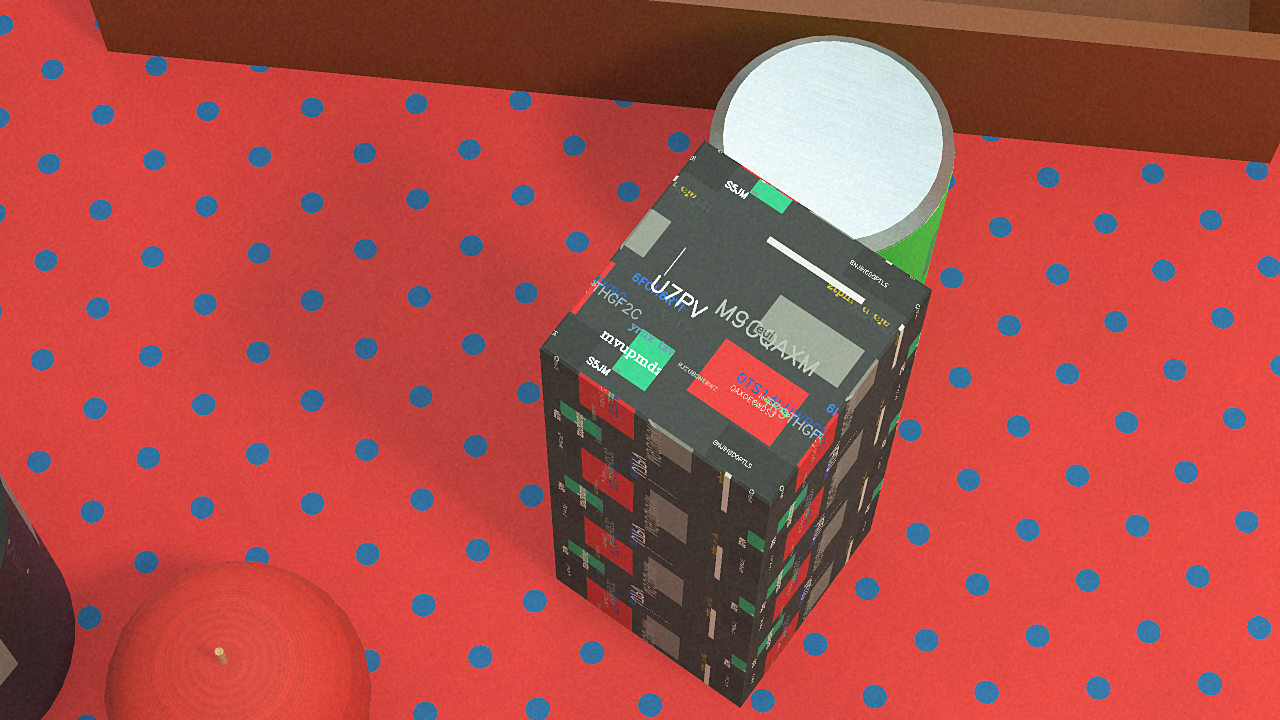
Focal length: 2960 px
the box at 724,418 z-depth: 75.3 centimeters
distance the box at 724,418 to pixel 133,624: 22.7 centimeters
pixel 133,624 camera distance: 88.5 centimeters
